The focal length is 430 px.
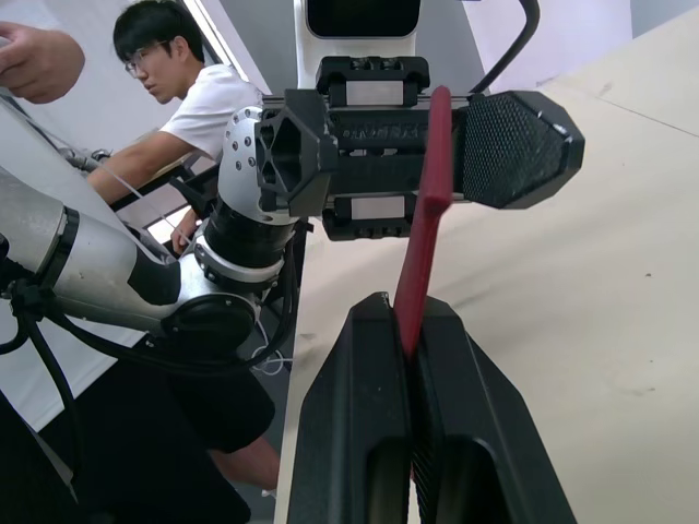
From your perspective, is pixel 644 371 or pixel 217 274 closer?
pixel 644 371

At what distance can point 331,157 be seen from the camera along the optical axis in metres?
0.102

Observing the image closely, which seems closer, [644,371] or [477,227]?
[644,371]

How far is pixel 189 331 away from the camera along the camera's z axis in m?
0.310

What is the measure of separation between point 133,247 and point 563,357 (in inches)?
11.27

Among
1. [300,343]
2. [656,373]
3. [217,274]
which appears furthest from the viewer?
[300,343]

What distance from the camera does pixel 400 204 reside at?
148 mm

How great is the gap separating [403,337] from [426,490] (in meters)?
0.023

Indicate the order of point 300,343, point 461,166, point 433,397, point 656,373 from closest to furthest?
1. point 433,397
2. point 461,166
3. point 656,373
4. point 300,343

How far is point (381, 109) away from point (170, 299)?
0.227 metres

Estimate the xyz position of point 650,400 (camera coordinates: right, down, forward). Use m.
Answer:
(0.150, 0.070, 0.211)

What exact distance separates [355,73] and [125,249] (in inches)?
8.81

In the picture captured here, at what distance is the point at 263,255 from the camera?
0.292m

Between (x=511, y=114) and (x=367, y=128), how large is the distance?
5.3cm

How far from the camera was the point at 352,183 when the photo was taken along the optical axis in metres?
0.139

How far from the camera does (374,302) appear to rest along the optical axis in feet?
0.267

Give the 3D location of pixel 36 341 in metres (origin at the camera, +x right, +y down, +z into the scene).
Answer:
(-0.191, 0.051, 0.261)

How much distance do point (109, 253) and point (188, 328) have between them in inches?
2.84

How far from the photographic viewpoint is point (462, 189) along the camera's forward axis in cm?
12.0

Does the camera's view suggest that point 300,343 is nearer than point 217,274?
No

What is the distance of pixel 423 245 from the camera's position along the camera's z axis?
2.62 inches

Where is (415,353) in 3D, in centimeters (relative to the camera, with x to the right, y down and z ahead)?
(1.1, 1.6, 7.1)

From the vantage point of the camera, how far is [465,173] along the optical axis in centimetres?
11.5
